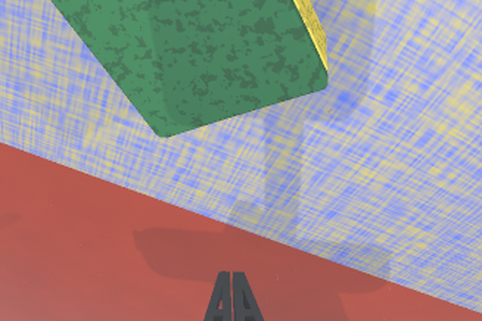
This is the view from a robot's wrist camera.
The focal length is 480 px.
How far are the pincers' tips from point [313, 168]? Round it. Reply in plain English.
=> About 8 cm straight-line.
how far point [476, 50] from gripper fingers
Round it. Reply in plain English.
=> About 11 cm straight-line.
